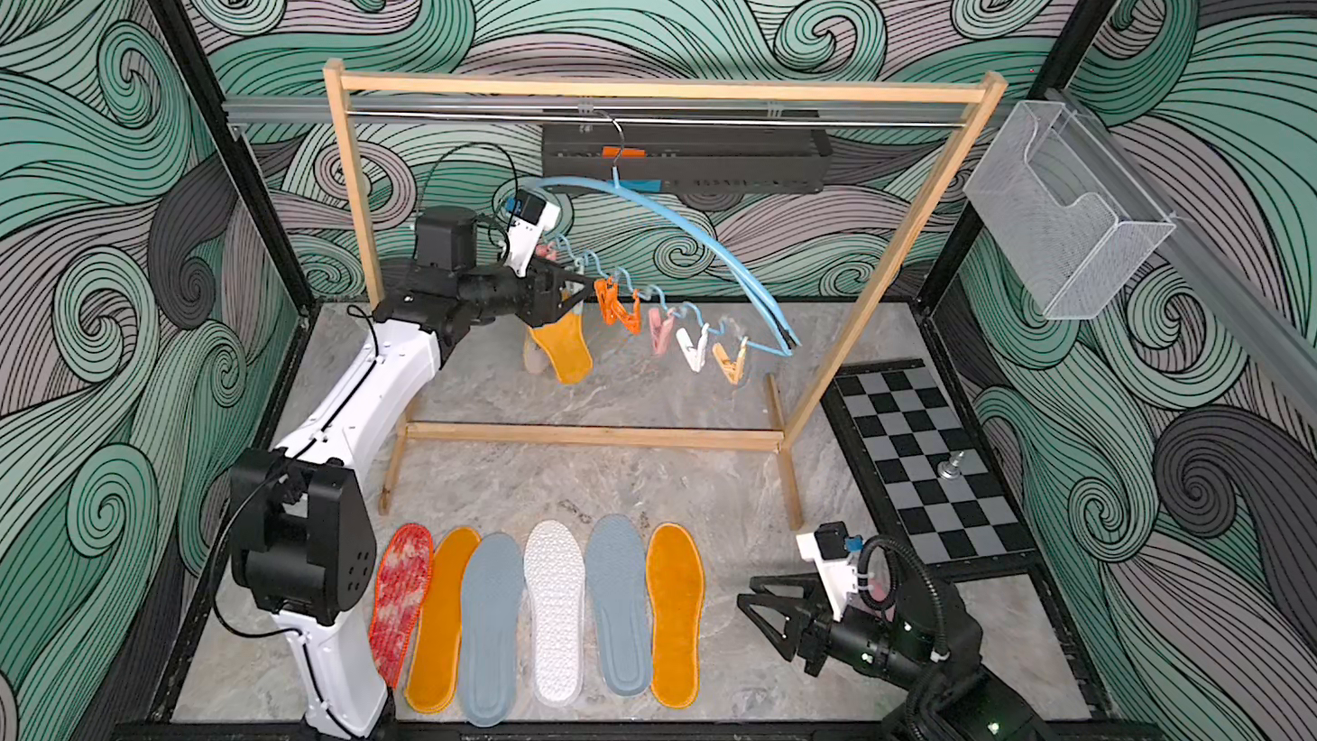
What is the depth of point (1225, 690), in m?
0.706
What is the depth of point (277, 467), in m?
0.491
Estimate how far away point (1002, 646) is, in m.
0.846
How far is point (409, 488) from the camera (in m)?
0.990
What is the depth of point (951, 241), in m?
1.162
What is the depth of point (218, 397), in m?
1.004
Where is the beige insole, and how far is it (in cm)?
(536, 358), 99.5 cm
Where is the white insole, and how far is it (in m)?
(555, 570), 0.897 m
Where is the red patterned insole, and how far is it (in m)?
(404, 562), 0.906 m
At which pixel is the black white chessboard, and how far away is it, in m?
(935, 487), 0.941 m
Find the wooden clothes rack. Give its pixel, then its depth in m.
(786, 444), 1.004 m
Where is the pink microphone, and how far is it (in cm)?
(875, 582), 66.8 cm
